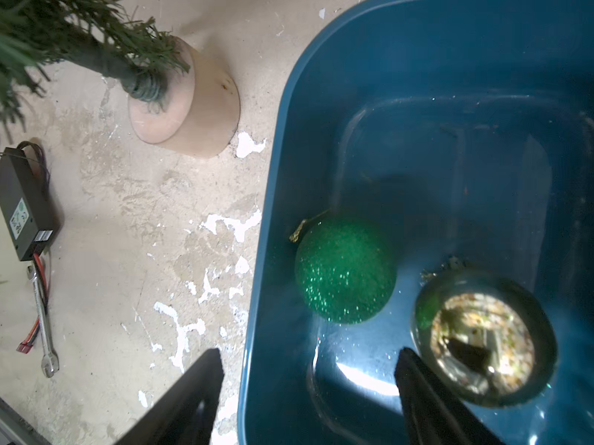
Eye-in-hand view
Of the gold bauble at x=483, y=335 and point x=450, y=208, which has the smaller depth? the gold bauble at x=483, y=335
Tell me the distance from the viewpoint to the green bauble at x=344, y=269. around 123 millimetres
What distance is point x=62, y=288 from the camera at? around 352 millimetres
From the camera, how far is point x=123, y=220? around 294 millimetres
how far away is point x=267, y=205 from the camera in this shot around 131 millimetres
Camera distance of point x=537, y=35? around 102 millimetres
